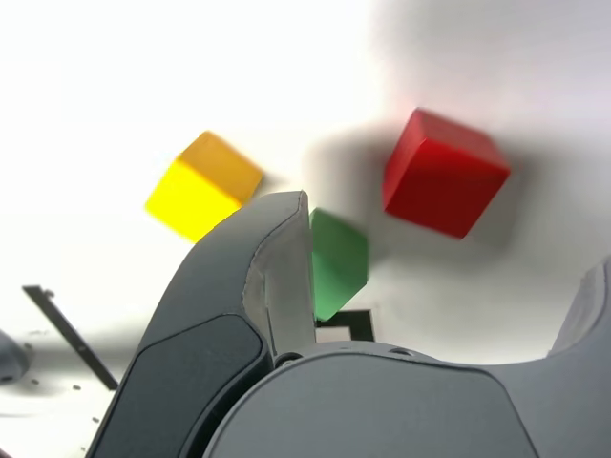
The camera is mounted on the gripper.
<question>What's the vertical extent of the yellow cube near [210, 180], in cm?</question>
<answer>4.0 cm</answer>
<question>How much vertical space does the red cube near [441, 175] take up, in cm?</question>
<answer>3.9 cm</answer>
